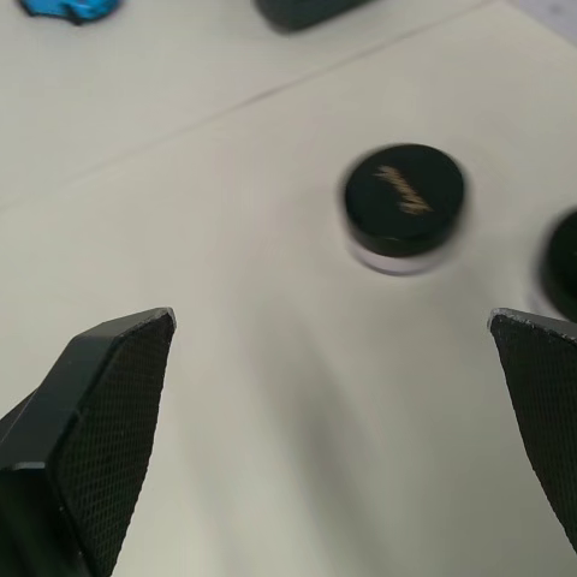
### What width must the gripper clear to close on the compact @ (x=404, y=192), in cm?
4.5

